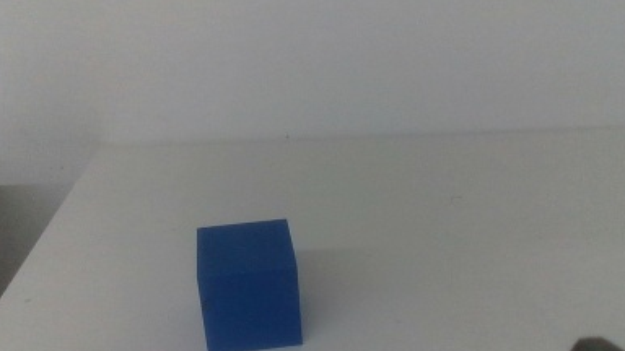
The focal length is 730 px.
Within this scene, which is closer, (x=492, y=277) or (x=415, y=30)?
(x=492, y=277)

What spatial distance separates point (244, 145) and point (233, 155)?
25 millimetres

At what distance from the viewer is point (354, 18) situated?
0.598 metres

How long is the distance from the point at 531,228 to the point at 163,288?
0.240m

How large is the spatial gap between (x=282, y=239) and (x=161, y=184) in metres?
0.229

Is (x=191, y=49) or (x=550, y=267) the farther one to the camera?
(x=191, y=49)

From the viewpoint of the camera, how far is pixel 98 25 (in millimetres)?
613

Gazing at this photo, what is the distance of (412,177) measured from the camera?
56.5cm

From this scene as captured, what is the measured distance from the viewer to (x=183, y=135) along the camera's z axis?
0.650 metres

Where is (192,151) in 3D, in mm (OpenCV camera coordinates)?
(-103, -20, 642)

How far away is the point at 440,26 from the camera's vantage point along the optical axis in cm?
59.6

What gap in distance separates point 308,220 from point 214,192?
0.293 feet

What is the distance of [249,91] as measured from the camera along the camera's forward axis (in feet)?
2.065

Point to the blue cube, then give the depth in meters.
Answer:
[249, 286], 0.360 meters

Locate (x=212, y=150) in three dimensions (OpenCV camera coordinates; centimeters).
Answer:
(-8.7, -2.2, 64.3)

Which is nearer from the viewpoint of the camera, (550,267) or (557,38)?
(550,267)

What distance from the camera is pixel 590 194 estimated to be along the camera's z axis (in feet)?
1.713

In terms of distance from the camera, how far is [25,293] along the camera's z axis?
0.450m
